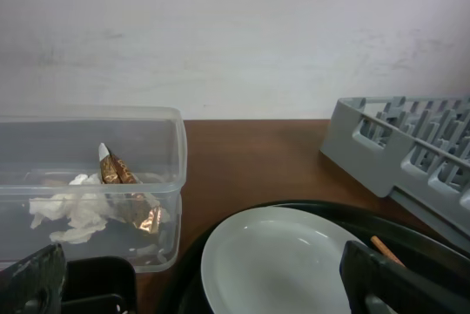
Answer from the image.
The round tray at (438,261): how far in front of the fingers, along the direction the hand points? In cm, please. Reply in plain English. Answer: The round tray at (438,261) lies ahead of the gripper tips, along the gripper axis, by 16 cm.
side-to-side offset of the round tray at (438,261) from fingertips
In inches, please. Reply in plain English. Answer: The lateral move that lines the hand up with the round tray at (438,261) is 10 in right.
